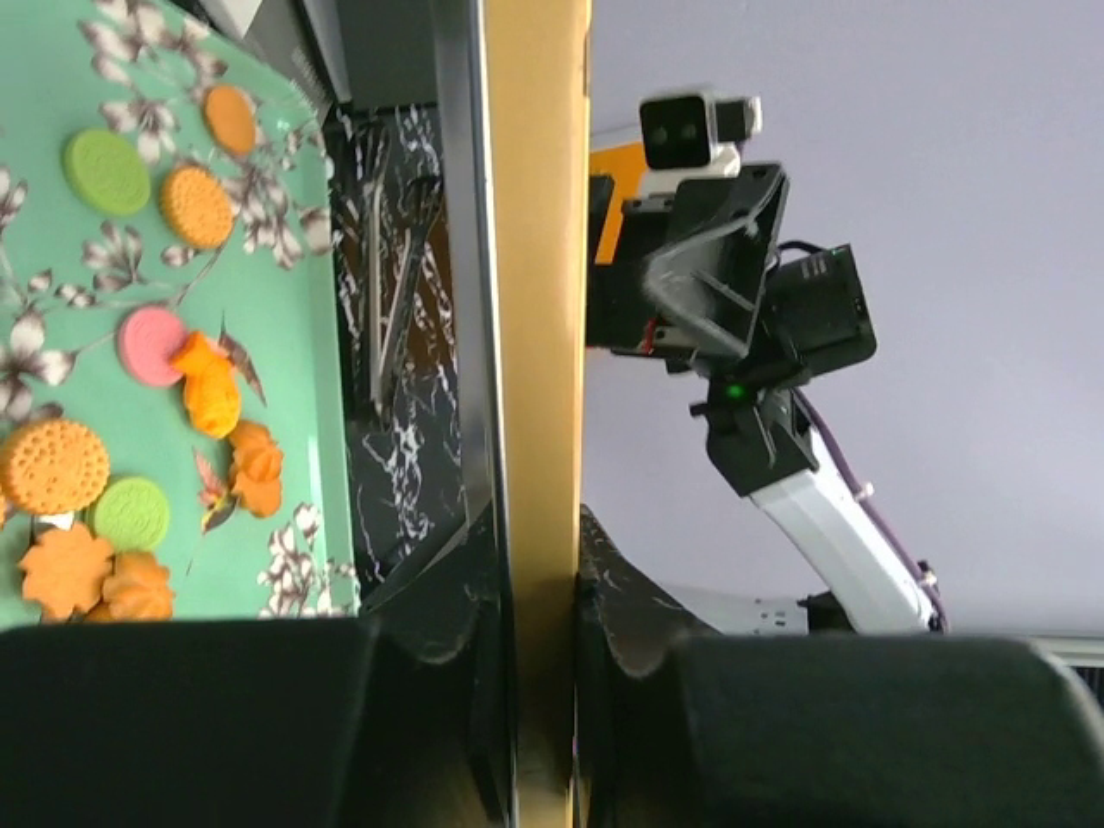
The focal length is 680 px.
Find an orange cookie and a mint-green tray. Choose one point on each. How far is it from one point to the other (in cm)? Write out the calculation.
Orange cookie: at (56, 464), depth ≈ 31.9 cm
Mint-green tray: at (128, 68), depth ≈ 38.5 cm
Gap across the image ≈ 22.6 cm
Depth gap = 38.5 - 31.9 = 6.6 cm
Distance = sqrt(gap across the image^2 + depth gap^2) = sqrt(22.6^2 + 6.6^2) = 23.5 cm
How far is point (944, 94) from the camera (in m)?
0.668
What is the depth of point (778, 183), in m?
0.331
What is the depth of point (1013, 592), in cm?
81.4
